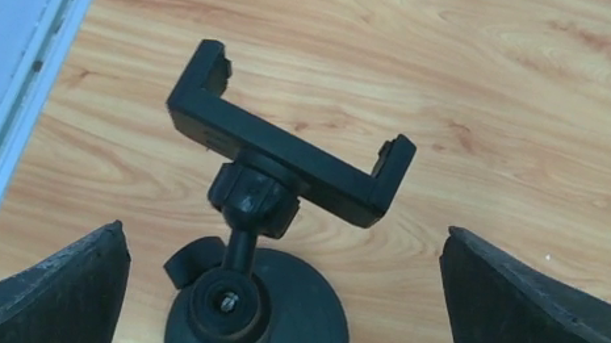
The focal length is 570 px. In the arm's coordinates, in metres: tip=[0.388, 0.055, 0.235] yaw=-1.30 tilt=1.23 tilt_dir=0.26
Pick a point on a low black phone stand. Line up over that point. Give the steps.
Low black phone stand: pixel (235, 330)
Going straight down, the gripper lands at: (281, 315)
Offset right in the picture ≈ -0.013 m
Offset up in the picture ≈ -0.022 m
Picture right, in the arm's axes = (cos(yaw), sin(yaw)) = (cos(-1.30), sin(-1.30)) = (0.267, -0.964)
Picture up, in the arm's axes = (-sin(yaw), cos(yaw)) = (0.964, 0.267)
Move = offset right × picture right + offset up × picture up = -0.013 × (0.267, -0.964) + (-0.022) × (0.964, 0.267) = (-0.025, 0.007) m
New position = tip + move = (0.388, 0.055) + (-0.025, 0.007) = (0.363, 0.062) m
Length of the move = √((-0.025)² + 0.007²) = 0.026 m
Lined up to begin with (within 0.02 m)? 0.026 ≥ 0.02, so no
